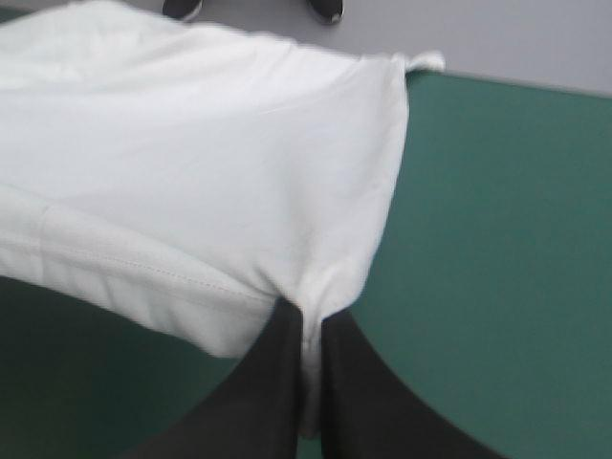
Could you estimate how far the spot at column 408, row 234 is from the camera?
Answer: About 41.6 centimetres.
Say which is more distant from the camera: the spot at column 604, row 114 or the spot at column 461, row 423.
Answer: The spot at column 604, row 114 is the more distant one.
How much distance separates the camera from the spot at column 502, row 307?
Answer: 39.1 centimetres.
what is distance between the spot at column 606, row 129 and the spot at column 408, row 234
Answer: Somewhere around 21.8 centimetres.
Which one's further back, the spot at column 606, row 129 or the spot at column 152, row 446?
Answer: The spot at column 606, row 129, I'd say.
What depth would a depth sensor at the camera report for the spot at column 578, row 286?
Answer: Estimated at 39.5 centimetres.
